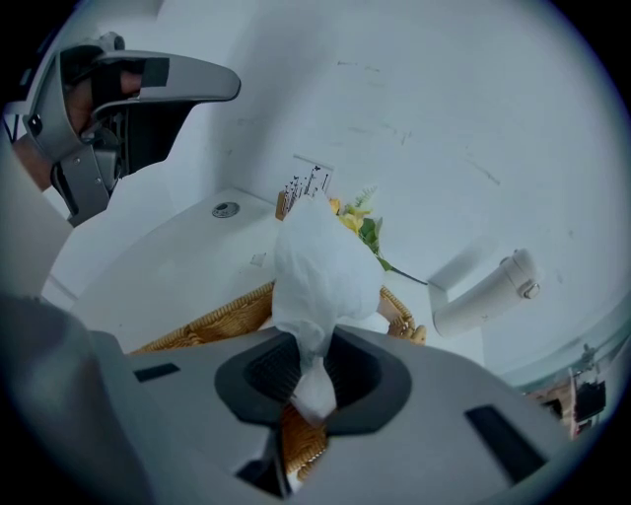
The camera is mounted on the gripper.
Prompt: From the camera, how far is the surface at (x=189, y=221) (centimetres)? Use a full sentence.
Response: The distance from the camera to the surface at (x=189, y=221) is 26.2 cm.

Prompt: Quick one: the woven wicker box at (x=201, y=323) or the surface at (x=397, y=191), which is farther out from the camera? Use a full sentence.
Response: Depth comparison of the surface at (x=397, y=191) and the woven wicker box at (x=201, y=323): the farther is the surface at (x=397, y=191).

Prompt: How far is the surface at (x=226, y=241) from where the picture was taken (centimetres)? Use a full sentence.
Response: The estimated depth of the surface at (x=226, y=241) from the camera is 25.0 cm.

